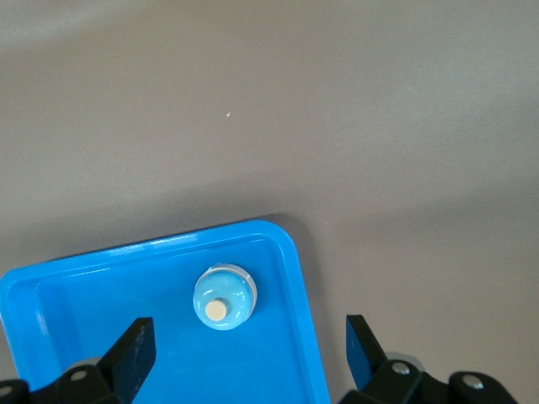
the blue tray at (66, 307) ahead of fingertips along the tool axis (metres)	0.20
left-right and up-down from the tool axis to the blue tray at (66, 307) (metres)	left: 0.22 and down: 0.08
